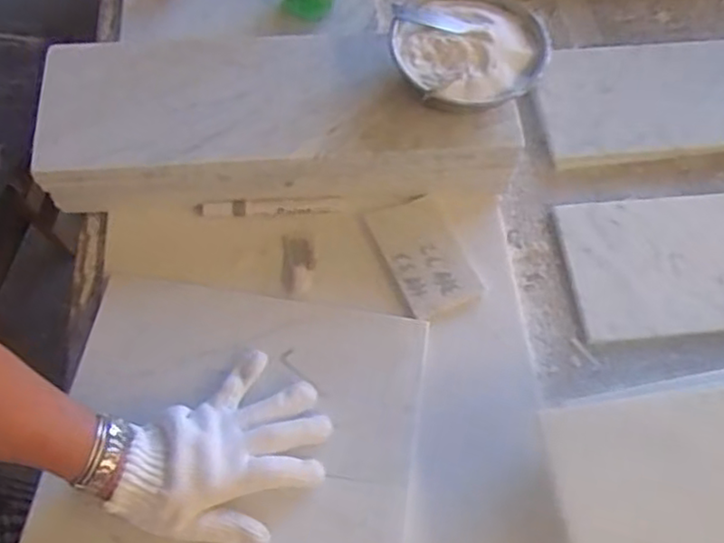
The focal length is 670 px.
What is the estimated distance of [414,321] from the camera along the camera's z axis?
629 mm

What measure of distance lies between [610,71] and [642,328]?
311 millimetres

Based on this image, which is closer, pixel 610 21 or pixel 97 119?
pixel 97 119

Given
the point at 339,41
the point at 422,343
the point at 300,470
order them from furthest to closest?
the point at 339,41
the point at 422,343
the point at 300,470

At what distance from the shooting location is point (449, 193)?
68.1 cm

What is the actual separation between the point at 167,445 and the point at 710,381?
0.443 metres

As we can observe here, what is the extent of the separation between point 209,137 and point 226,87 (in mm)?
60

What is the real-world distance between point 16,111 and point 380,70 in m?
0.543

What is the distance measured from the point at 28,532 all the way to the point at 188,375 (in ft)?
0.557

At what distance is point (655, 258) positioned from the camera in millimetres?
678

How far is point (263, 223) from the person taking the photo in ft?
2.210

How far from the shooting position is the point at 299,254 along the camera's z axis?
657mm

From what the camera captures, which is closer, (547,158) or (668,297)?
(668,297)

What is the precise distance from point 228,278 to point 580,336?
1.146ft

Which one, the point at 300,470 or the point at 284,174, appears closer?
the point at 300,470

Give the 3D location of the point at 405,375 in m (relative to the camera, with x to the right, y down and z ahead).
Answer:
(0.040, 0.093, 0.606)

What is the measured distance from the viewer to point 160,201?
67.5cm

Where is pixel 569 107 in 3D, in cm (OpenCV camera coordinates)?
(23.4, -18.5, 75.8)

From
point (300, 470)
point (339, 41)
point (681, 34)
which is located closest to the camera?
point (300, 470)

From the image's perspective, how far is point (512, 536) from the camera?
0.542 m

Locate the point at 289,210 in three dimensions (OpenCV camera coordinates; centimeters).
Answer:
(-7.3, -6.1, 67.5)

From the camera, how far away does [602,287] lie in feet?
2.187

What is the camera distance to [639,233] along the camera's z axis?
0.691 metres
